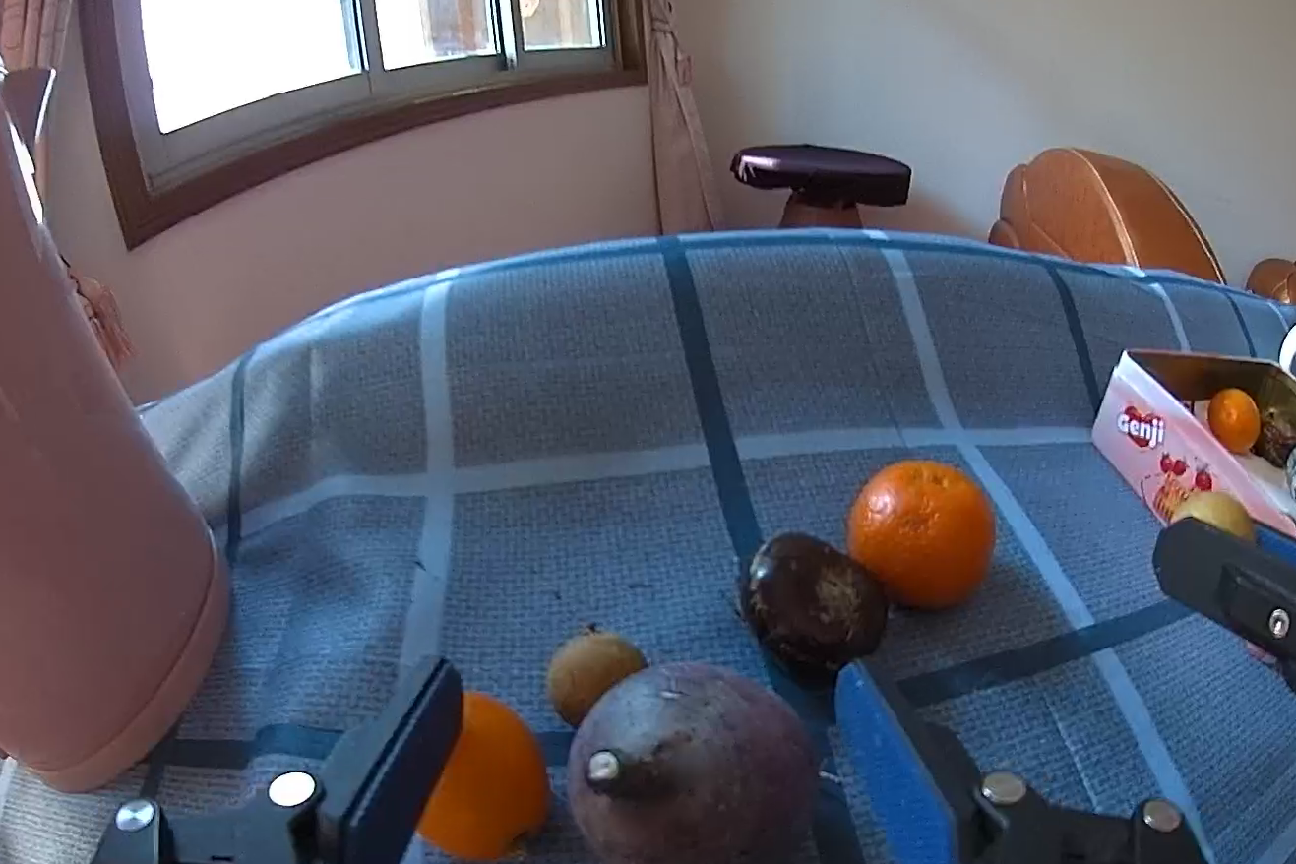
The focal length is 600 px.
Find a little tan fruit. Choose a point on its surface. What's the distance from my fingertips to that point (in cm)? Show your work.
Where the fingertips would meet: pixel (646, 667), depth: about 13.1 cm
Little tan fruit: pixel (592, 674), depth: about 14.1 cm
Ahead = object depth - fingertip depth = 14.1 - 13.1 = 1.0 cm
Right of the fingertips: about -1.3 cm
Down from the fingertips: about 0.5 cm
Distance = sqrt(ahead^2 + right^2 + down^2) = sqrt(1.0^2 + (-1.3)^2 + 0.5^2) = 1.7 cm
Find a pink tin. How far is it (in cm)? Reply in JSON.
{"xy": [1158, 448], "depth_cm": 18.8}
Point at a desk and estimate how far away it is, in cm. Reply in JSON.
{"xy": [568, 389], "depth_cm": 22.4}
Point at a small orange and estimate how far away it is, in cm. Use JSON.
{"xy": [484, 777], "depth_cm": 11.2}
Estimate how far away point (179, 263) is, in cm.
65.8
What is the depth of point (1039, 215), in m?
1.292
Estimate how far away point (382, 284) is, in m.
1.089
